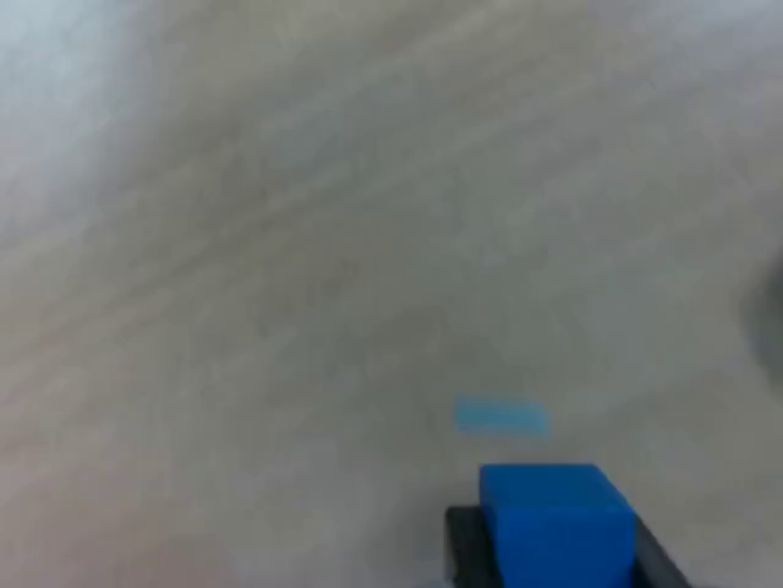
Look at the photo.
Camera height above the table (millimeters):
179
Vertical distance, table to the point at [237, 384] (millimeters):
0
